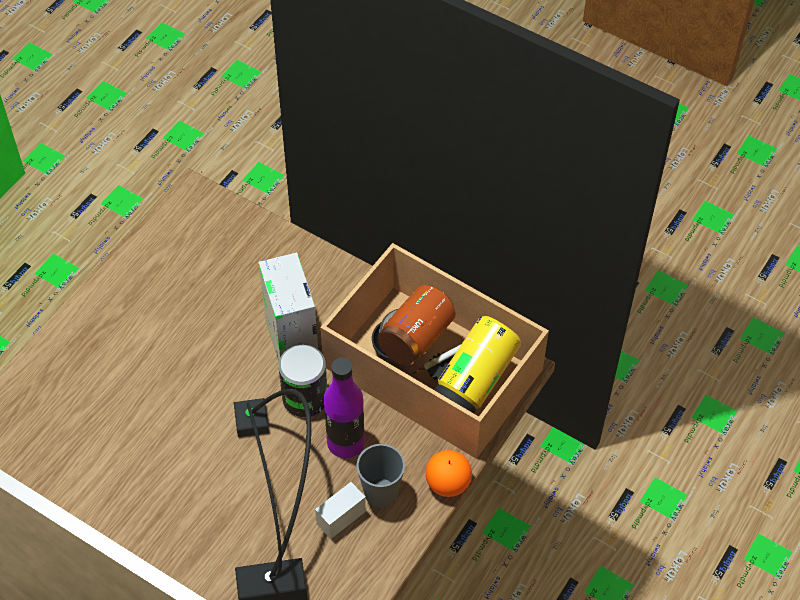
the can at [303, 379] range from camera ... 238 centimeters
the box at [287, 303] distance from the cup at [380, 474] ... 30 centimeters
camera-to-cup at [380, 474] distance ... 239 centimeters
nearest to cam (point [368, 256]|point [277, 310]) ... point [277, 310]
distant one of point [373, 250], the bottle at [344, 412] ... point [373, 250]
